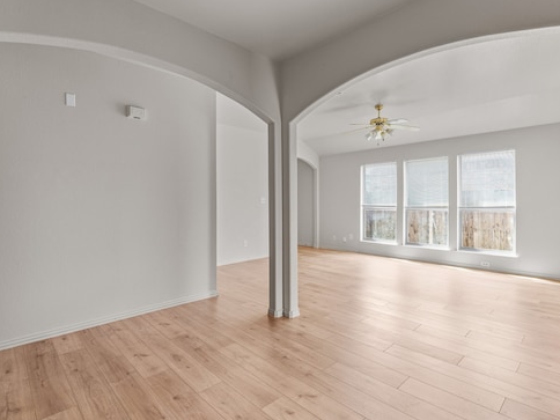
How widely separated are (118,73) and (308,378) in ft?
11.5

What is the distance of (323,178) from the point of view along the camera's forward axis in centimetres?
814

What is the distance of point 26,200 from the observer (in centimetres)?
273

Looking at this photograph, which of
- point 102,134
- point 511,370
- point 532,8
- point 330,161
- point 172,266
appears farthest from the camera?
point 330,161

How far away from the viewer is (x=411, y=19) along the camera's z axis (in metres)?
2.18

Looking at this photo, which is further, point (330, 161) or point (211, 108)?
point (330, 161)

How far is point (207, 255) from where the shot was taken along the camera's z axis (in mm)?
4023

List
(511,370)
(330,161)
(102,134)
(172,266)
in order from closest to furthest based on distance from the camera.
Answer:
1. (511,370)
2. (102,134)
3. (172,266)
4. (330,161)

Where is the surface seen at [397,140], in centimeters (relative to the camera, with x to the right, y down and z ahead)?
(254, -151, 635)

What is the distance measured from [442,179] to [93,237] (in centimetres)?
617

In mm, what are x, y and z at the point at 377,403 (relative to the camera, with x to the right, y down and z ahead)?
(609, 1197, 1903)

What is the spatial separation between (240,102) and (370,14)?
1408mm

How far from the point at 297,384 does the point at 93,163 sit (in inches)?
112

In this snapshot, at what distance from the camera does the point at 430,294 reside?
13.3ft

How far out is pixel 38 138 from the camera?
2.77 metres

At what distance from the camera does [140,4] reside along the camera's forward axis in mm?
2193

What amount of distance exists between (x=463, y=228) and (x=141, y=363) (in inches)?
234

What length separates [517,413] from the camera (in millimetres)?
1801

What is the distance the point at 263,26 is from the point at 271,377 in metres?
2.83

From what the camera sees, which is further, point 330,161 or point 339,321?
point 330,161

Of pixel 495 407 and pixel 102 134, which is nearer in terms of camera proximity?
pixel 495 407

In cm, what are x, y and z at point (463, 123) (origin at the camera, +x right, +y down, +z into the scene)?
(326, -155, 520)

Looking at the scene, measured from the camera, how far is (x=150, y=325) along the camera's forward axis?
10.3ft
